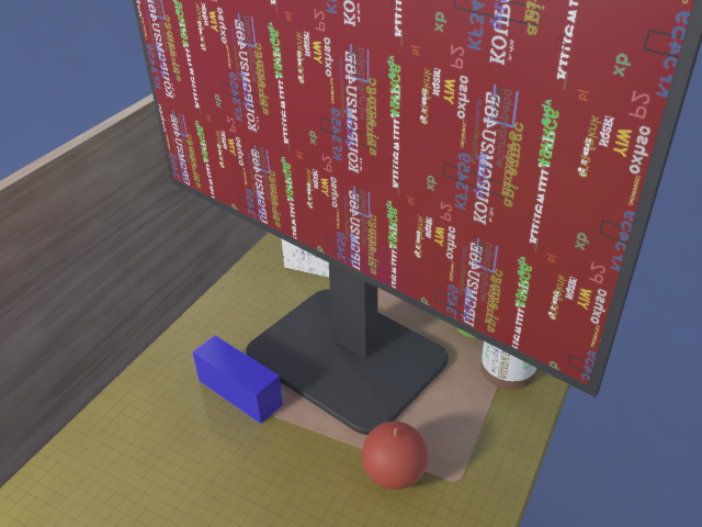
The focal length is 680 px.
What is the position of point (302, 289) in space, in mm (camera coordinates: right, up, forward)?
(-70, -37, 986)

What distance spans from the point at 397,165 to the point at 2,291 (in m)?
0.594

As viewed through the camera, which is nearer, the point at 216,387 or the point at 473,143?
the point at 473,143

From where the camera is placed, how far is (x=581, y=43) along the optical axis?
471 millimetres

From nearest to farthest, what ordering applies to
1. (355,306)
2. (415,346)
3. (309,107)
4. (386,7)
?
(386,7) → (309,107) → (355,306) → (415,346)

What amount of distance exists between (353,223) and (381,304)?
9.85 inches

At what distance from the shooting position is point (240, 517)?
0.701 m

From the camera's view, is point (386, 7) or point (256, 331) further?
point (256, 331)

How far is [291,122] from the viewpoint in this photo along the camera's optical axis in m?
0.713

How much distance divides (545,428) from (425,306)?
0.212 m

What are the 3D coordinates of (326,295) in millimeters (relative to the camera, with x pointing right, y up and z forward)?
(-34, -45, 956)

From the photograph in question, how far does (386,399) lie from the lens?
80.6cm

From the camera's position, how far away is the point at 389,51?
1.913ft

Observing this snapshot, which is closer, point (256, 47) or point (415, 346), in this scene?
point (256, 47)

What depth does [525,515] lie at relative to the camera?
1555 mm

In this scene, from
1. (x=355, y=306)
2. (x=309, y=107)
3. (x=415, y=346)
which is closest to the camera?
(x=309, y=107)

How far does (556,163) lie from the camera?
1.741 ft

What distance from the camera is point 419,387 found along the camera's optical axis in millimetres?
820

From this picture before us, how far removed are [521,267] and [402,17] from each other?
0.775 feet

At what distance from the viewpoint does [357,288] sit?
0.798 meters

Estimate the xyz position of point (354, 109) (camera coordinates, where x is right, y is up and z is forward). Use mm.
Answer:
(4, 145, 644)

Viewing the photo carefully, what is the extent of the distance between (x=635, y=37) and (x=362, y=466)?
1.658ft

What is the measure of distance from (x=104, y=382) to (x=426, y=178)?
2.516ft
